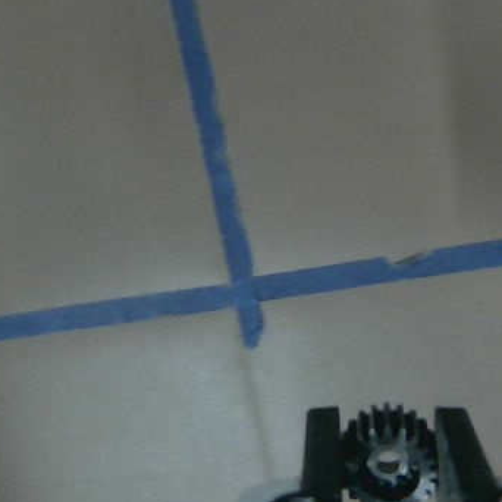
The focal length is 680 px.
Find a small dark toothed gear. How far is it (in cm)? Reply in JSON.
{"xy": [386, 446], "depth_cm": 14.2}
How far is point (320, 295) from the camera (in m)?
0.26
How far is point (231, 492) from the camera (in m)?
0.28
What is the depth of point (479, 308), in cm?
25.1
